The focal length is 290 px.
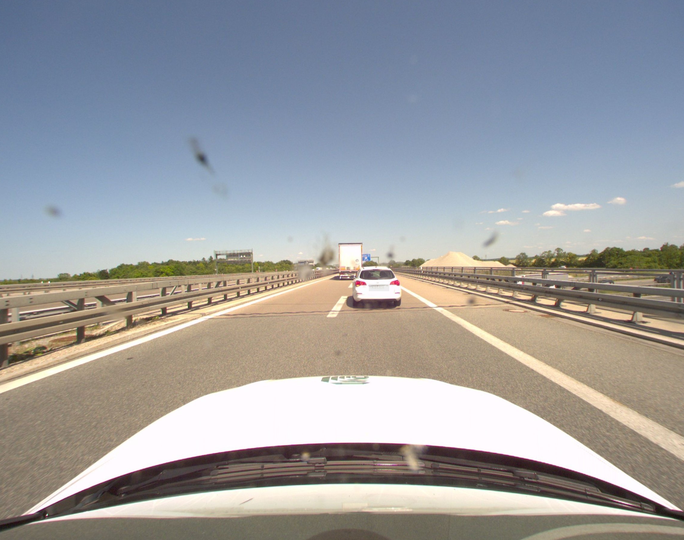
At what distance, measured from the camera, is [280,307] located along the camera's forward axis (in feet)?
35.7

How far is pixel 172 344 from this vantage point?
5.86 meters

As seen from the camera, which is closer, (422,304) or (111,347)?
(111,347)

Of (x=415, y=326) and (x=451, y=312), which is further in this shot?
(x=451, y=312)

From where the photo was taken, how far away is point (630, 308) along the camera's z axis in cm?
650

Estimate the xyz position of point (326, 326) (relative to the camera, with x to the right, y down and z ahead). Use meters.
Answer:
(-0.39, 1.40, 7.33)

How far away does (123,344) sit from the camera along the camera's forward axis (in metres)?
6.07

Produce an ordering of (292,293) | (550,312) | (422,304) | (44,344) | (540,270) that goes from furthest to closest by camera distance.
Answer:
(292,293) > (540,270) > (422,304) > (550,312) > (44,344)

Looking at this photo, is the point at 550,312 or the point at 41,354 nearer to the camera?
the point at 41,354

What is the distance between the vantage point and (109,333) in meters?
6.82

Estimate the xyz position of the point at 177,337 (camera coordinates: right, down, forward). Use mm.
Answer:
(-3646, 1468, 6467)

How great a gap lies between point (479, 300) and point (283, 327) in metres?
8.37

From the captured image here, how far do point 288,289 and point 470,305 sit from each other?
40.3 feet

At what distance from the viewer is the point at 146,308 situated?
7.55 meters

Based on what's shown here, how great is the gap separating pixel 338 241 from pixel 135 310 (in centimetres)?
2482

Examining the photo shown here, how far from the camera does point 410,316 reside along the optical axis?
27.6 feet

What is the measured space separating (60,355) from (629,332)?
11.0 metres

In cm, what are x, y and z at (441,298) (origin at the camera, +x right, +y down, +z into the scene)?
(442, 123, 1303)

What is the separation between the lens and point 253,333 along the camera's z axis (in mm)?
6714

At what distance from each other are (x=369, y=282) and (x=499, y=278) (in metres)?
7.29

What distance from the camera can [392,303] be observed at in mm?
10224

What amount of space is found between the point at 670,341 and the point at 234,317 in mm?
9880

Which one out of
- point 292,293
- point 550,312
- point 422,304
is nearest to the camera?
point 550,312
